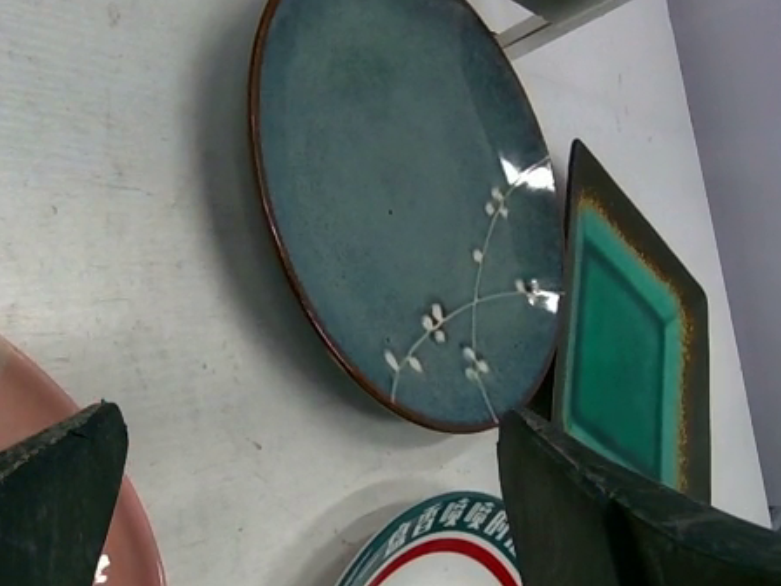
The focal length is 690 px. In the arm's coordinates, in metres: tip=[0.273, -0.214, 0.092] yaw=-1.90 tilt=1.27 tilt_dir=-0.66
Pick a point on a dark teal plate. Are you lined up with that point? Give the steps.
Dark teal plate: pixel (412, 203)
Going straight down, the gripper lands at: (120, 446)
Error right in the picture ≈ 0.124 m
Error up in the picture ≈ 0.116 m
Picture right, in the arm's axes = (cos(yaw), sin(yaw)) = (cos(-1.90), sin(-1.90)) = (-0.323, -0.946)
Picture up, in the arm's axes = (-sin(yaw), cos(yaw)) = (0.946, -0.323)
Move = error right * picture right + error up * picture up = 0.124 * (-0.323, -0.946) + 0.116 * (0.946, -0.323) = (0.070, -0.155) m
Target = tip + move = (0.273, -0.214) + (0.070, -0.155) = (0.343, -0.369) m
Length of the move = sqrt(0.070^2 + (-0.155)^2) = 0.170 m
Lined up (within 0.02 m)? 0.170 >= 0.02, so no
